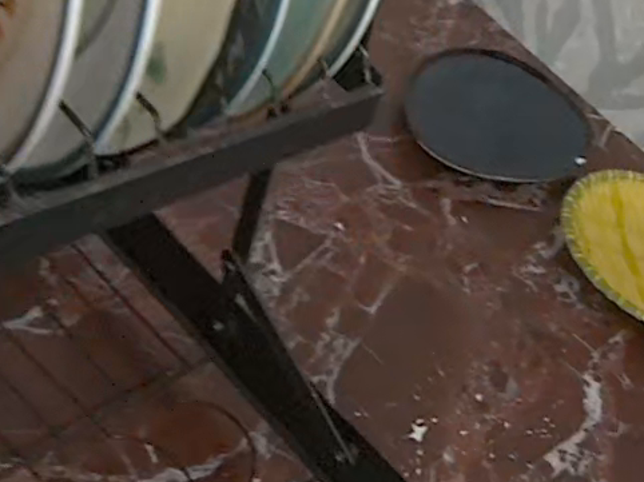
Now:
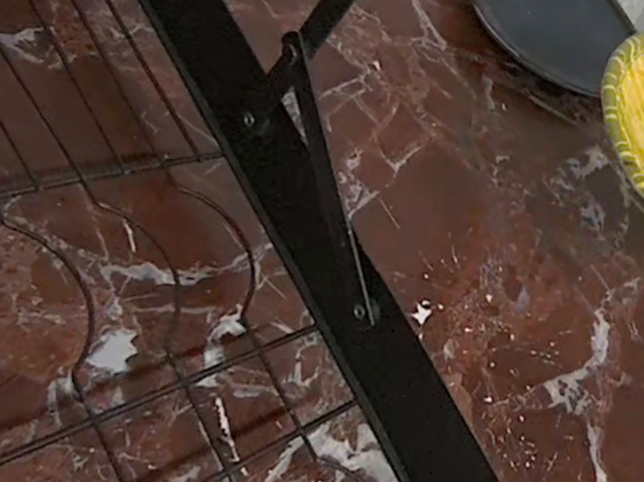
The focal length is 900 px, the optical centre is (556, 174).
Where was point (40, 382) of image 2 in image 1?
out of view
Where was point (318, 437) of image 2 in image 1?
out of view
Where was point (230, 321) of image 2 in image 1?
out of view
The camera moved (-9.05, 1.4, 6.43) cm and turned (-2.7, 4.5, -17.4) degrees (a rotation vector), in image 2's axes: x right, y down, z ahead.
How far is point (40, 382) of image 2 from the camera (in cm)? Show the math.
Match in image 1: out of view, so can't triangulate
Depth by eye ≈ 33.6 cm
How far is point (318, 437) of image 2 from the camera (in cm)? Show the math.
Match in image 1: out of view, so can't triangulate
Depth by eye ≈ 39.7 cm
